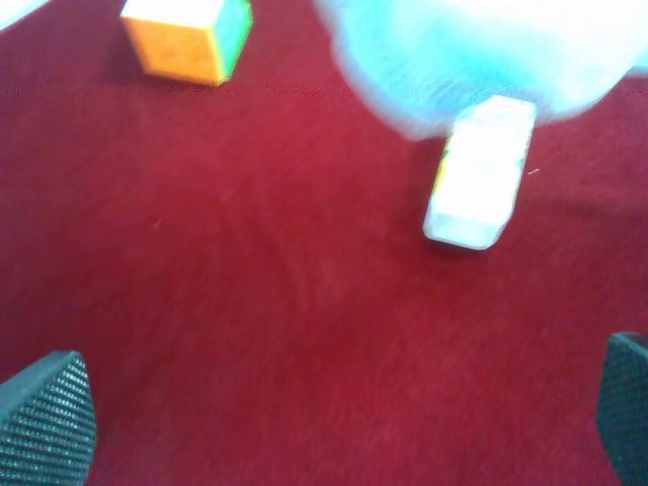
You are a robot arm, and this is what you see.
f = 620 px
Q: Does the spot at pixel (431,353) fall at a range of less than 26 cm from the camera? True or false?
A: False.
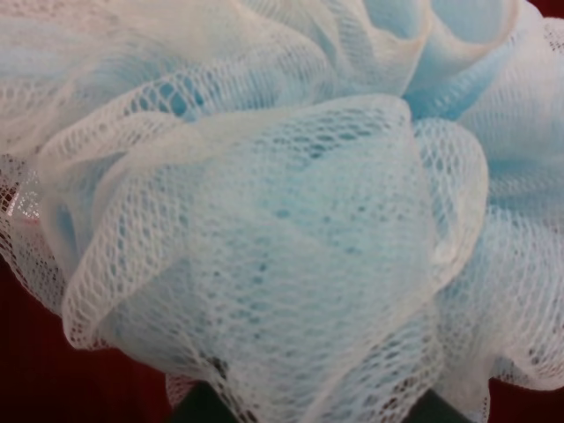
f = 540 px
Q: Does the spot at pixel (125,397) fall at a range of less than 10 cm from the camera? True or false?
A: False.
